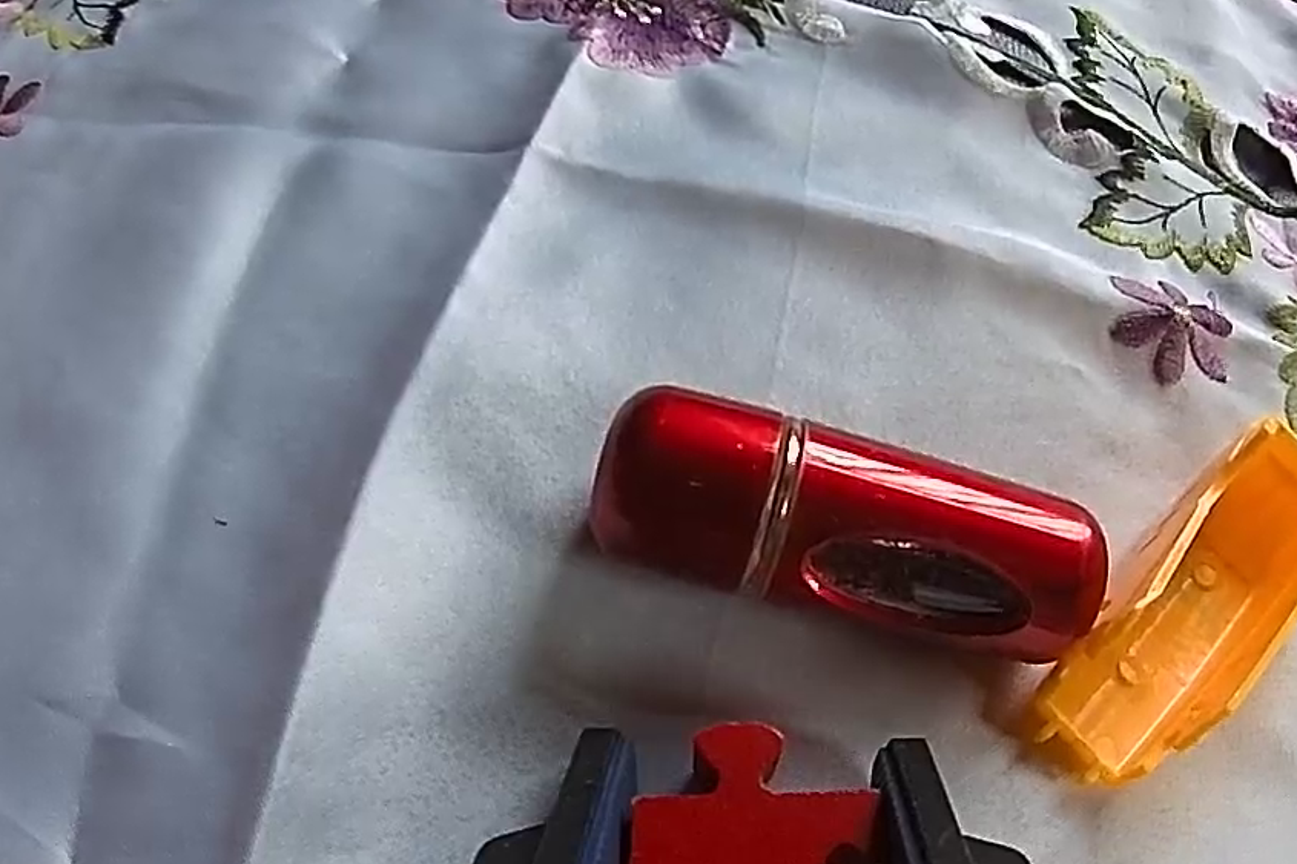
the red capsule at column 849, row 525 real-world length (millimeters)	70
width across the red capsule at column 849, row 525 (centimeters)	2.3
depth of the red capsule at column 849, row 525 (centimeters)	11.9
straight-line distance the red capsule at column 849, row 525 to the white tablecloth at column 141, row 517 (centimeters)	10.4
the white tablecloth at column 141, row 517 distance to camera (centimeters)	12.1
